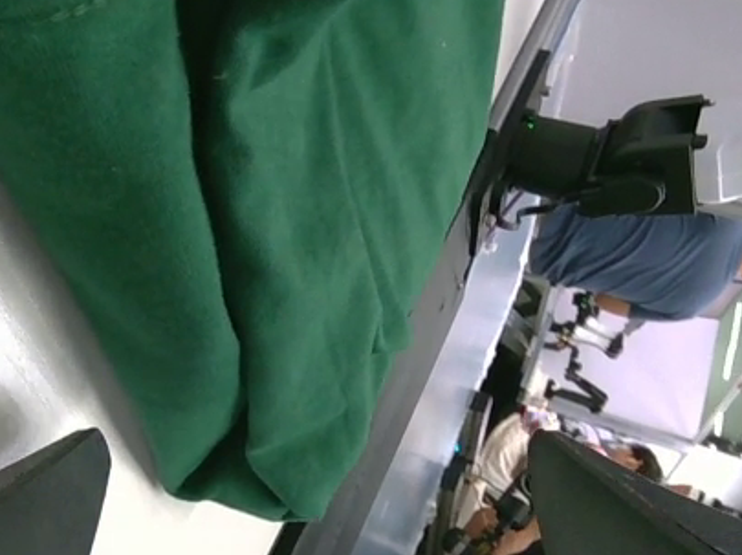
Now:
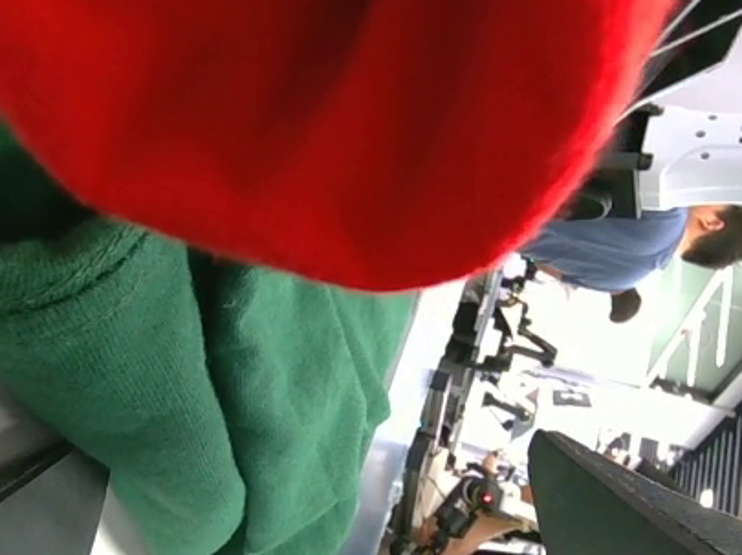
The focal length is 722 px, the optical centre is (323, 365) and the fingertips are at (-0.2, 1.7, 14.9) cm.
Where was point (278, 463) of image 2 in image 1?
[276, 317]
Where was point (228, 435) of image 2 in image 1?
[215, 250]
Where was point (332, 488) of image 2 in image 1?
[340, 386]
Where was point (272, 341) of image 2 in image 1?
[269, 160]
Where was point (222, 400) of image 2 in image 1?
[211, 207]
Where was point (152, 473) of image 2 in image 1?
[133, 283]
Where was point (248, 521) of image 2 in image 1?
[247, 402]
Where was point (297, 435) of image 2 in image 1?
[297, 289]
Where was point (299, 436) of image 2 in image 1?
[299, 293]
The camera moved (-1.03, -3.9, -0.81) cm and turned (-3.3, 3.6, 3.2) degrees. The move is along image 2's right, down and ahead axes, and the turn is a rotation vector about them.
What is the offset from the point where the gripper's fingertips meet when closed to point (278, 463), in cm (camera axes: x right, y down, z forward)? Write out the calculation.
In image 1: (276, 317)
Lens distortion: small
With the camera's turn undone = (276, 317) rotated by (3.3, -3.6, -3.2) degrees = (226, 279)
Shift in y = 279 − 463 = -184 px
Pixels from centre = 279 − 365 = -86 px
Depth = (focal length × move down − pixels from centre × move ahead) / shift = (722 × (-3.9) − (-86) × (-0.81)) / (-184) = (-2815.8 − 69.66) / (-184) = -2885.46 / (-184) = 15.7 cm
Right of the camera = (x − centre x) × depth / focal length = (278 − 323) × 15.7 / 722 = -1.0 cm
Down from the camera = (y − centre y) × depth / focal length = (463 − 365) × 15.7 / 722 = 2.1 cm
From the fingertips = (right, down, depth) − fingertips = (-1.0, 2.1, 15.7) − (-0.2, 1.7, 14.9) = (-0.8, 0.4, 0.8) cm
Between the fingers? yes
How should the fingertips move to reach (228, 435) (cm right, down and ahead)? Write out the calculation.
In image 1: (215, 250)
Lens distortion: small
With the camera's turn undone = (215, 250) rotated by (3.3, -3.6, -3.2) degrees = (159, 213)
Shift in y = 213 − 435 = -222 px
Pixels from centre = 213 − 365 = -152 px
Depth = (focal length × move down − pixels from centre × move ahead) / shift = (722 × (-3.9) − (-152) × (-0.81)) / (-222) = (-2815.8 − 123.12) / (-222) = -2938.92 / (-222) = 13.2 cm
Right of the camera = (x − centre x) × depth / focal length = (228 − 323) × 13.2 / 722 = -1.7 cm
Down from the camera = (y − centre y) × depth / focal length = (435 − 365) × 13.2 / 722 = 1.3 cm
From the fingertips = (right, down, depth) − fingertips = (-1.7, 1.3, 13.2) − (-0.2, 1.7, 14.9) = (-1.5, -0.4, -1.7) cm
Between the fingers? maybe
